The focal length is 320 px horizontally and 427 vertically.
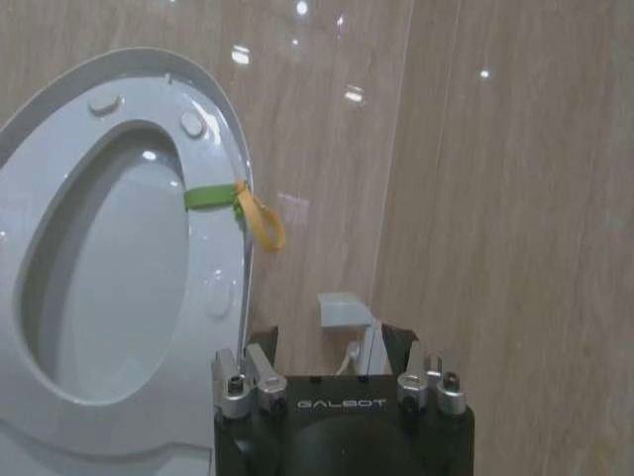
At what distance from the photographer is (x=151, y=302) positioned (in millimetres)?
477

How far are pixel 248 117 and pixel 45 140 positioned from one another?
415mm

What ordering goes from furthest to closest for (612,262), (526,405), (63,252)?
(63,252), (526,405), (612,262)

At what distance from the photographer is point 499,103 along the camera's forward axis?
0.446 metres

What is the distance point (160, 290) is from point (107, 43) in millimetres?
528

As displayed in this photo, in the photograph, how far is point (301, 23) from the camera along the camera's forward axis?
79.8 cm

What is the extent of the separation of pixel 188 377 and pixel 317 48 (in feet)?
2.161

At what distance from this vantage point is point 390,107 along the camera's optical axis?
32.91 inches

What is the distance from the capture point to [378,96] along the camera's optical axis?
83.1 centimetres

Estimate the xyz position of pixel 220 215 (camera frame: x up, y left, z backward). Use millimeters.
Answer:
(31, 145, -459)

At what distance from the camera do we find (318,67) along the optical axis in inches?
31.84

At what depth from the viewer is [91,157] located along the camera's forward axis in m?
0.468

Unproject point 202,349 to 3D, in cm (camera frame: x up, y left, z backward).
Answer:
(-10.1, 15.2, -40.8)

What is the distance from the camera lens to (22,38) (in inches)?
27.25

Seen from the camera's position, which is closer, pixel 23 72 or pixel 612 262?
pixel 612 262

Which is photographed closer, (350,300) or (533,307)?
(533,307)

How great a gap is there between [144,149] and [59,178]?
114 mm

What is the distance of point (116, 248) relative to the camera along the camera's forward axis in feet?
1.580

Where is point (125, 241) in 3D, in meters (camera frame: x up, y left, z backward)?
(0.003, 0.299, -0.485)

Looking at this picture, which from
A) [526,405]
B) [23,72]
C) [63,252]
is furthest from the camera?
[23,72]

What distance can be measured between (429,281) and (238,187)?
344 mm

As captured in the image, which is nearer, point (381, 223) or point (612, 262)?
point (612, 262)

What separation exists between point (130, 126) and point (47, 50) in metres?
0.422
